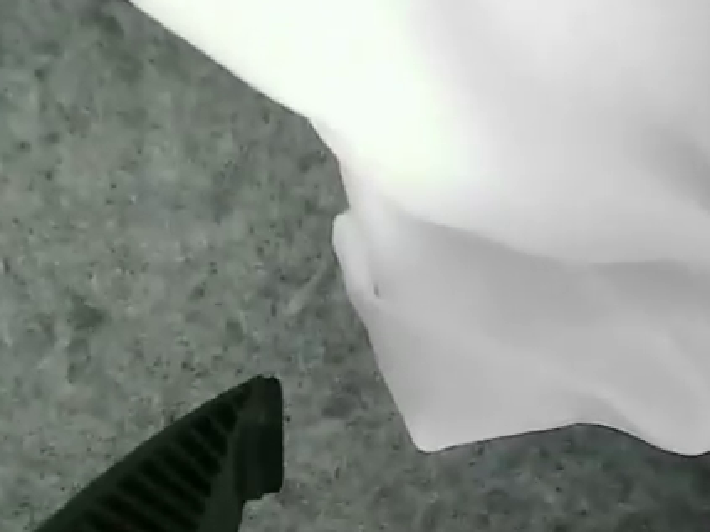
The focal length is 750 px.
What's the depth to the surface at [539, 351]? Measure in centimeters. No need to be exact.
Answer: 15
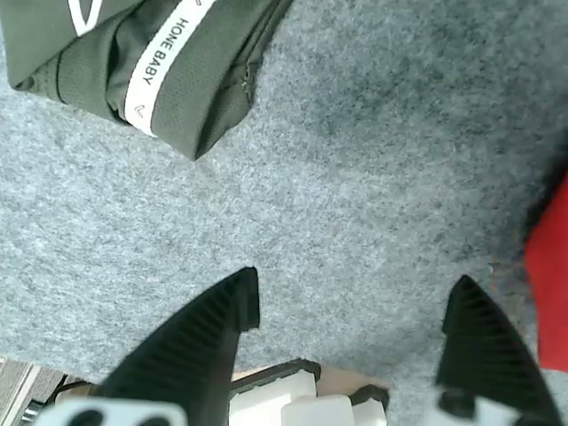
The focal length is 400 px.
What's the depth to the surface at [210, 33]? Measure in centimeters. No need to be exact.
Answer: 14
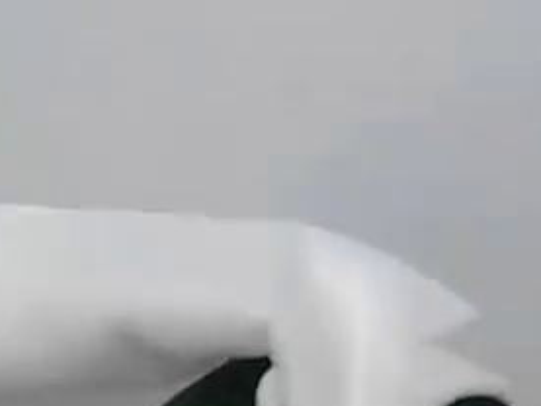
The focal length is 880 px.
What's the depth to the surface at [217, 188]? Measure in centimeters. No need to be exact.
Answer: 61
